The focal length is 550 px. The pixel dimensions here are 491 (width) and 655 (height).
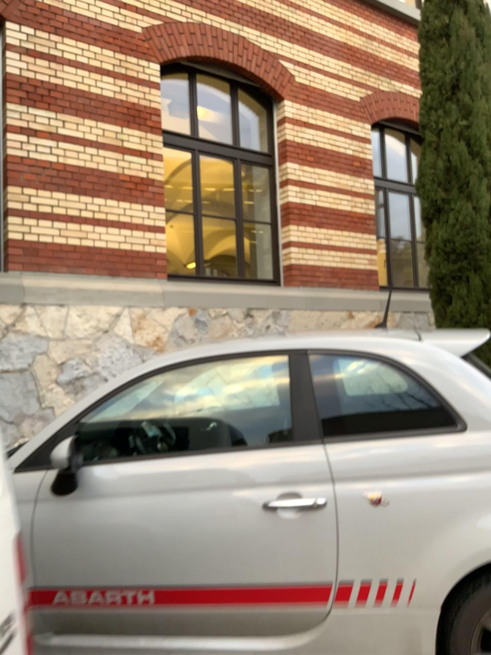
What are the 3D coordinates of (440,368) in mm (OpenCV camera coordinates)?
(778, 191, 2189)

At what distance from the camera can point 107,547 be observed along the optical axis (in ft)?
7.11

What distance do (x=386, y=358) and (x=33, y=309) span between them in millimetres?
3609

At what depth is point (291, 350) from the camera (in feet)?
7.56

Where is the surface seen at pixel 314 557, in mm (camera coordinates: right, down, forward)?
(257, 871, 2018)

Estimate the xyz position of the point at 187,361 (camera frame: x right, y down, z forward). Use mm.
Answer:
(-253, 177, 2404)

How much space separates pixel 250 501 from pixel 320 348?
0.67m

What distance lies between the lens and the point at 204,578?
2086 mm

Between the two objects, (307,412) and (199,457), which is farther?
(307,412)

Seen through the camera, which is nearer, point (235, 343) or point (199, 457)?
point (199, 457)

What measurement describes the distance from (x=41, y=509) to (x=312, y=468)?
3.69 ft

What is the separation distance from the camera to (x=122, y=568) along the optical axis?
7.05 ft

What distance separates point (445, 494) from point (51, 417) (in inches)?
149

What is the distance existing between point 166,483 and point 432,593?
1048mm

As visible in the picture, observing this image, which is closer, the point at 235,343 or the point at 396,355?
the point at 396,355

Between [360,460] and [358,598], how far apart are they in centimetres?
49

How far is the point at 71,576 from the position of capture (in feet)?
7.18

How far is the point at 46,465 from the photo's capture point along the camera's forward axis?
2352 millimetres

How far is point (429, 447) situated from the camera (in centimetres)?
206

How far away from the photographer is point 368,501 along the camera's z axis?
202 cm

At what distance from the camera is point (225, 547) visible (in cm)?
208
